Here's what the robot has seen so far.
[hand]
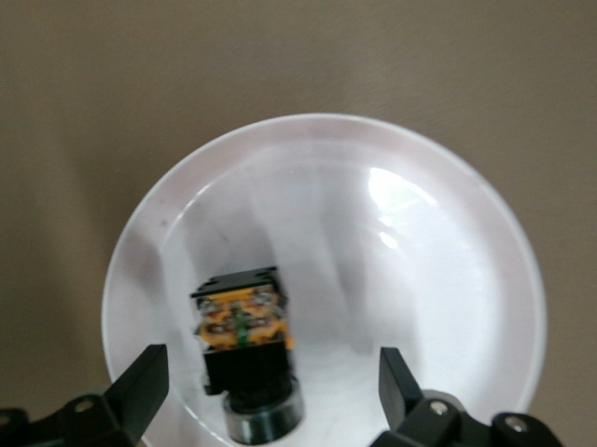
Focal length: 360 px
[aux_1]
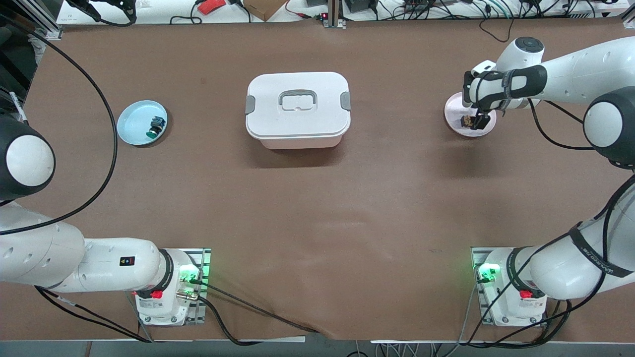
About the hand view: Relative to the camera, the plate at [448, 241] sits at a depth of 6.2 in.
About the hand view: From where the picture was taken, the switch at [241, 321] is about 5.7 in away.
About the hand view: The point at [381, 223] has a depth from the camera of 6.2 in.
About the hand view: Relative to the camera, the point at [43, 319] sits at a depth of 6.9 in.
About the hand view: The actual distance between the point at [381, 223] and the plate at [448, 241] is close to 1.2 in.
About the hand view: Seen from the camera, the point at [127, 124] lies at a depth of 6.3 in.
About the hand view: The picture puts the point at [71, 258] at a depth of 6.7 in.
